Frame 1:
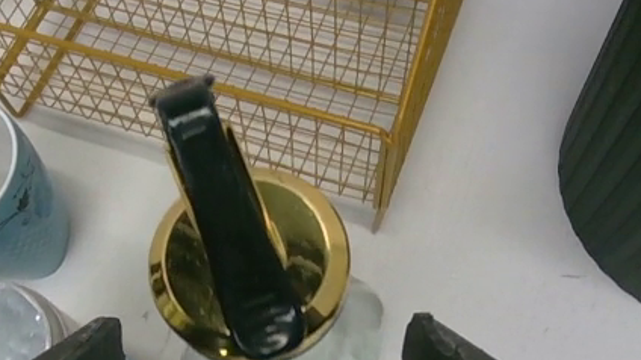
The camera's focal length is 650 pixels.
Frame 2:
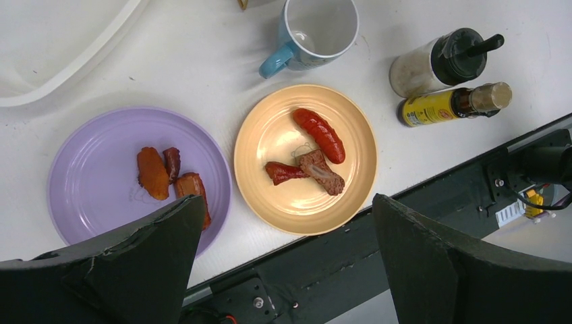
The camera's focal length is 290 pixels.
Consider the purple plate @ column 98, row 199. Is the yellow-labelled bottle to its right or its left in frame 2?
right
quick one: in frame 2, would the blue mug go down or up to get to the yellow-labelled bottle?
down
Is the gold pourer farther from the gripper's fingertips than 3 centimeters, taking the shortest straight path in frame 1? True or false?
true
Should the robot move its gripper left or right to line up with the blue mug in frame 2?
right
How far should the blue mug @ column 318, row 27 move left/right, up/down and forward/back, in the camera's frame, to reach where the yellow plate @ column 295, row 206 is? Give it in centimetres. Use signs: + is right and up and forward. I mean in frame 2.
(-2.9, -23.0, +3.2)
